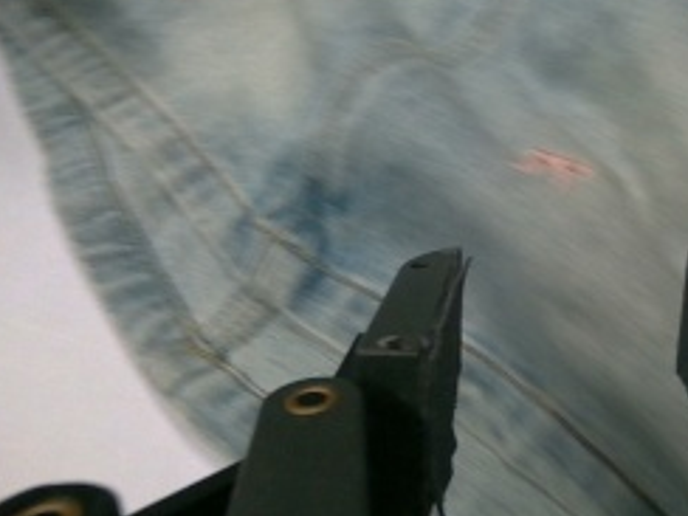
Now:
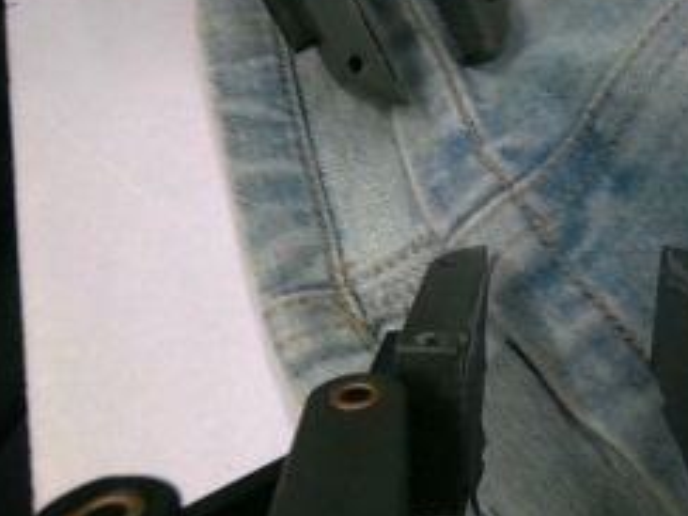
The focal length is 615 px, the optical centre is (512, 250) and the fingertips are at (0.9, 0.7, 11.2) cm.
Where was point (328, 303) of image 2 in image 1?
[185, 349]
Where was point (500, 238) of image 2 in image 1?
[279, 271]
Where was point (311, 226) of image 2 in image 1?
[165, 309]
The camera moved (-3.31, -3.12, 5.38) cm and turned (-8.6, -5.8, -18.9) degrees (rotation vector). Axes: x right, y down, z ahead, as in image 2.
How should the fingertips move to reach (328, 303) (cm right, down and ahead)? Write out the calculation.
Match in image 1: (185, 349)
Lens distortion: small
With the camera's turn undone = (185, 349) rotated by (8.6, 5.8, 18.9) degrees = (261, 159)
Shift in y = 159 - 303 = -144 px
Pixels from centre = 159 - 250 = -91 px
Depth = (focal length · move down - pixels from centre · move ahead) / shift = (615 · (-3.12) - (-91) · 5.38) / (-144) = (-1918.8 - (-489.58)) / (-144) = -1429.22 / (-144) = 9.9 cm
Right of the camera = (x - centre x) · depth / focal length = (328 - 512) · 9.9 / 615 = -3.0 cm
Down from the camera = (y - centre y) · depth / focal length = (303 - 250) · 9.9 / 615 = 0.9 cm
From the fingertips = (right, down, depth) - fingertips = (-3.0, 0.9, 9.9) - (0.9, 0.7, 11.2) = (-3.9, 0.2, -1.3) cm
Between the fingers? maybe
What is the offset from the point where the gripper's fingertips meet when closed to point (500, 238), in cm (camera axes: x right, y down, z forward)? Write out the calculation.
Match in image 1: (279, 271)
Lens distortion: small
With the camera's turn undone = (279, 271) rotated by (8.6, 5.8, 18.9) degrees = (365, 115)
Shift in x = 365 - 500 = -135 px
Pixels from centre = 365 - 512 = -147 px
Depth = (focal length · move right - pixels from centre · move ahead) / shift = (615 · (-3.31) - (-147) · 5.38) / (-135) = (-2035.65 - (-790.86)) / (-135) = -1244.79 / (-135) = 9.2 cm
Right of the camera = (x - centre x) · depth / focal length = (500 - 512) · 9.2 / 615 = -0.2 cm
Down from the camera = (y - centre y) · depth / focal length = (238 - 250) · 9.2 / 615 = -0.2 cm
From the fingertips = (right, down, depth) - fingertips = (-0.2, -0.2, 9.2) - (0.9, 0.7, 11.2) = (-1.1, -0.9, -2.0) cm
Between the fingers? maybe
